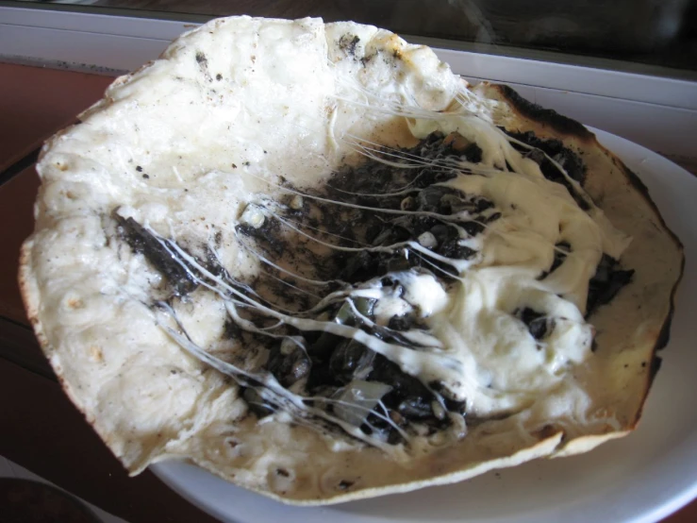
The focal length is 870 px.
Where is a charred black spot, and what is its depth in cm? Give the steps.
Location: (544, 114)
Edges: (496, 87), (590, 137)
Span in the image = √((590 - 496)² + (137 - 87)²) = 106 px
Physical span ≈ 5.0 cm
Depth = focal length × physical span / span in the image = 870 × 5.0 / 106 = 41.0 cm
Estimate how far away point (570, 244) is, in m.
0.35
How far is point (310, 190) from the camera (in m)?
0.41
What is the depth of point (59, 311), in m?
0.31
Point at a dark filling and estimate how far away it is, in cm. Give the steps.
Location: (362, 265)
Edges: (177, 295), (585, 205)
Span in the image = √((585 - 177)² + (295 - 205)²) = 418 px
Physical span ≈ 17.3 cm
Depth = focal length × physical span / span in the image = 870 × 17.3 / 418 = 36.0 cm
